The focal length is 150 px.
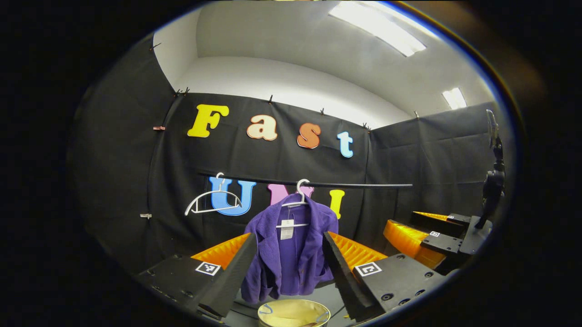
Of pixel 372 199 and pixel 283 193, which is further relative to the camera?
pixel 372 199

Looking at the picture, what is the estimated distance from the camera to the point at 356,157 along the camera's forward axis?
1.303 m

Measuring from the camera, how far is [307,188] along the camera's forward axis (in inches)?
42.98

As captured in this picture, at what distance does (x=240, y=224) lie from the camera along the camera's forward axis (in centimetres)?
90.1

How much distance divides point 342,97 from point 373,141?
992mm

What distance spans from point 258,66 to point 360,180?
2181 millimetres

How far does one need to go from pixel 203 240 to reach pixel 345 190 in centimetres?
125.5

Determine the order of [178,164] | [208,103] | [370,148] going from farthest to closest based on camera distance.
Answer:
[370,148] → [208,103] → [178,164]

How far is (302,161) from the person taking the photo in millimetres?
1128

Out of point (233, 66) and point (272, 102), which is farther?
point (233, 66)

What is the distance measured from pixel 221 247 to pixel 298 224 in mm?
439

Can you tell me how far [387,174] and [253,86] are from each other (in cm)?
185.0

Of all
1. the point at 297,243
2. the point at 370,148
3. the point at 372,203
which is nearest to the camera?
the point at 297,243

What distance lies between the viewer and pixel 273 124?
1116 mm

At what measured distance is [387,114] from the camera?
1.945 metres

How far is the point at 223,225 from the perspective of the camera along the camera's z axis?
2.825 feet

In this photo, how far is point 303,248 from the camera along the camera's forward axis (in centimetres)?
47.6

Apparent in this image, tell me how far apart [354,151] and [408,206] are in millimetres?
777

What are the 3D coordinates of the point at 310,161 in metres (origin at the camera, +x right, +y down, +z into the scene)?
(0.161, -0.045, 1.150)

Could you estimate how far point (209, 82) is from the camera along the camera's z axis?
138.1 centimetres

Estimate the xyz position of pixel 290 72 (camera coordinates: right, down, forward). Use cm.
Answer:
(-0.5, -158.6, 173.6)

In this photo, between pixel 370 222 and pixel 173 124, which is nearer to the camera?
pixel 173 124

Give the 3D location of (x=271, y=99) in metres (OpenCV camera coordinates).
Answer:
(-0.170, -0.685, 1.170)
